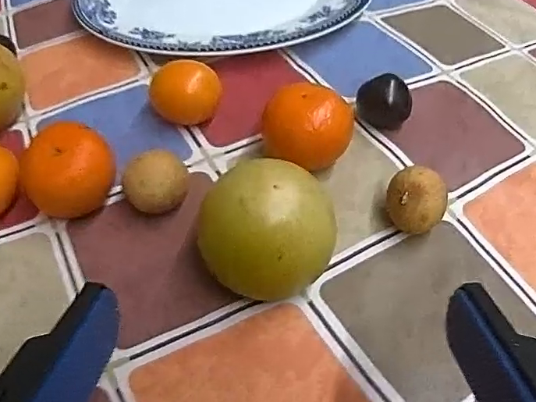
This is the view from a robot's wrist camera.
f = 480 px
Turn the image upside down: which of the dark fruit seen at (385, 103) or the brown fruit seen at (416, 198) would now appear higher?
the brown fruit
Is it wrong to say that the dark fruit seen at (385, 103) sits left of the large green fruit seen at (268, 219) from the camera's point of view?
yes
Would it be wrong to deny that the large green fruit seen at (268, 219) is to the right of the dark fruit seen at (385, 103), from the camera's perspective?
no
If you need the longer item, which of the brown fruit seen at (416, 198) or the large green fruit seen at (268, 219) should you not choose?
the brown fruit
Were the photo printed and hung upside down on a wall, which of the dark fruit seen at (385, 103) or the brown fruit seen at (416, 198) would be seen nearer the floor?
the dark fruit
